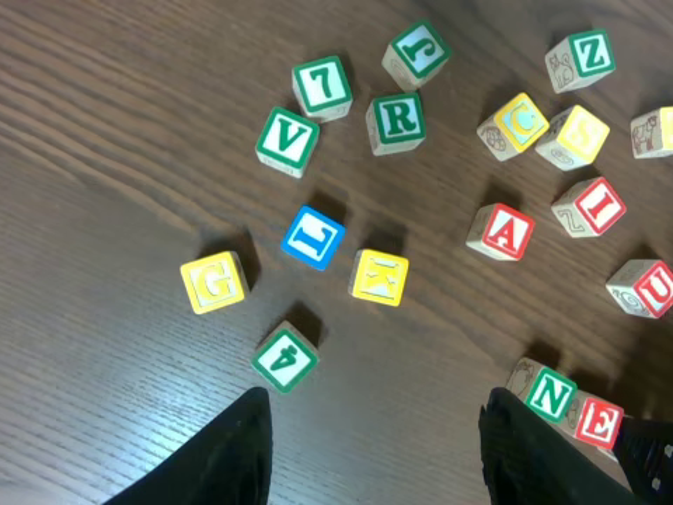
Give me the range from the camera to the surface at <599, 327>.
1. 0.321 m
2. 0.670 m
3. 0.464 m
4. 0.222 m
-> 1
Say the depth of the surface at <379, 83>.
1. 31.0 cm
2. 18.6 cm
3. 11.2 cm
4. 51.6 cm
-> 1
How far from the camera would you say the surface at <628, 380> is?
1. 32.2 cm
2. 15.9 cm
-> 1
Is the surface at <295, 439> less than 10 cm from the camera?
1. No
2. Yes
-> 1
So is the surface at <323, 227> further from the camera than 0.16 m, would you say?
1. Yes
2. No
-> 1
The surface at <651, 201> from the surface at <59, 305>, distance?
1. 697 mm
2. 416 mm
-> 2
